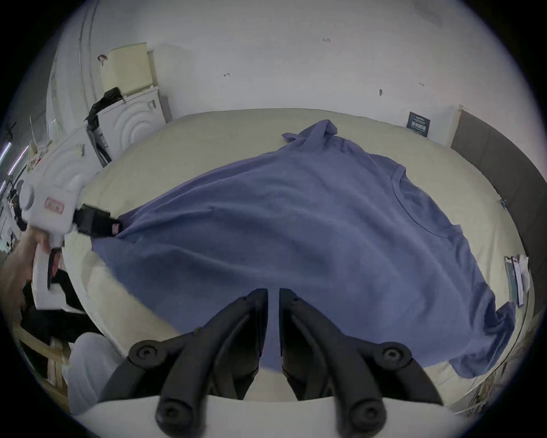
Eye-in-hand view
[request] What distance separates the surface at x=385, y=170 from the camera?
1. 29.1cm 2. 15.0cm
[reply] 1
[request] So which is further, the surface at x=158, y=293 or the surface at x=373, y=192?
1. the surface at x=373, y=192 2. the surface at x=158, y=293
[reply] 1
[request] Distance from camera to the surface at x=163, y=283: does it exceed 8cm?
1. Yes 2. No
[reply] 1
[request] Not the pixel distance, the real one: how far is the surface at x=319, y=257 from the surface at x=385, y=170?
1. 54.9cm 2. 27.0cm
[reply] 2
